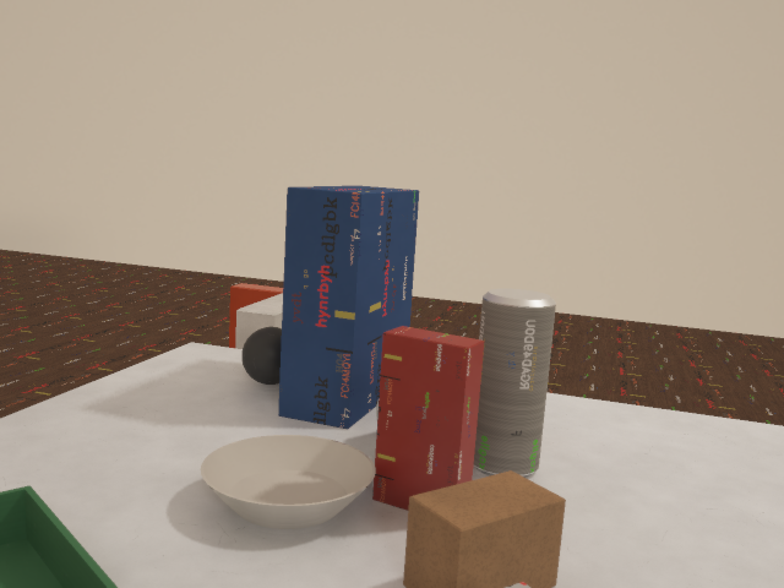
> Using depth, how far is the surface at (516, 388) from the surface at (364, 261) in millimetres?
168
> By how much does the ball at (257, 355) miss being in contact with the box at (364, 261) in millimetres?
23
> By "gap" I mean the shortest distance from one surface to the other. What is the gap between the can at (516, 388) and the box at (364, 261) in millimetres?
108
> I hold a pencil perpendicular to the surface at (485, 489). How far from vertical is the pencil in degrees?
0
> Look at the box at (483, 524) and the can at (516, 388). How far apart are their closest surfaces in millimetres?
103
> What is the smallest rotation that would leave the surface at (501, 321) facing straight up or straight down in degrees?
90
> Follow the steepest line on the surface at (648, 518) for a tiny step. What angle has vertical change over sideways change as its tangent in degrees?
0
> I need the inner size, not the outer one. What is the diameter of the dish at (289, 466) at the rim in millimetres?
108
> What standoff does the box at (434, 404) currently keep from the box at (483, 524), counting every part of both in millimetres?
40
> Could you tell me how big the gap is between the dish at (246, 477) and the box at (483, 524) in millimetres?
59
